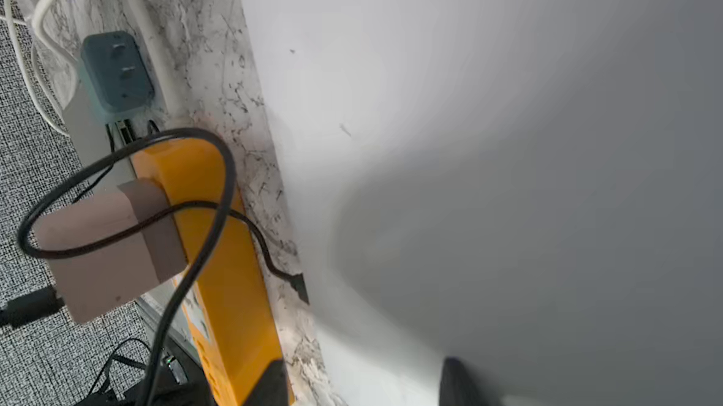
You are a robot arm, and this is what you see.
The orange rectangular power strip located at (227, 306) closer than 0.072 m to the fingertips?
no

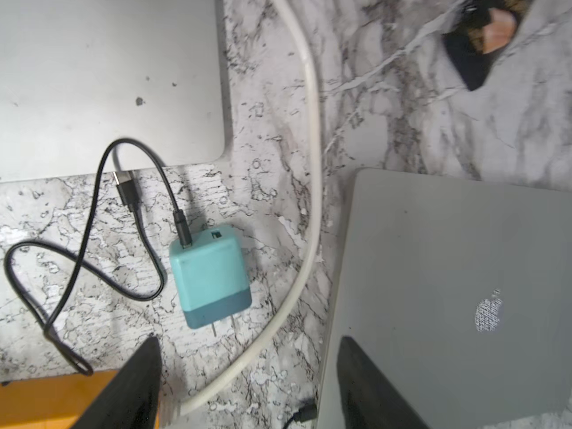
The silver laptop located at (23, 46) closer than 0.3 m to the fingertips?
yes

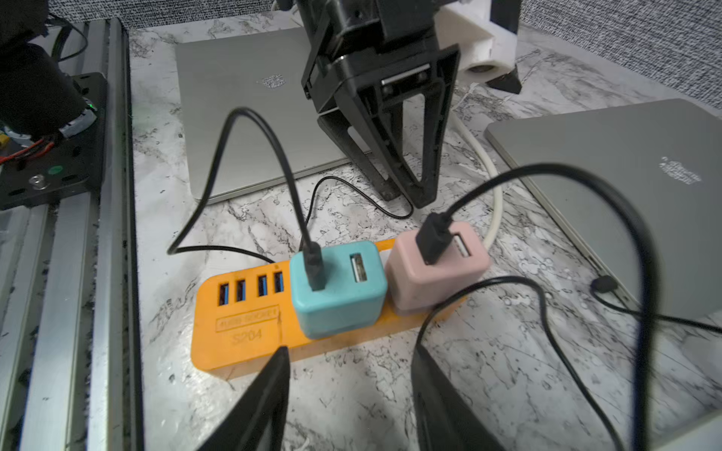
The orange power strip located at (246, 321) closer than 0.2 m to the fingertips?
yes

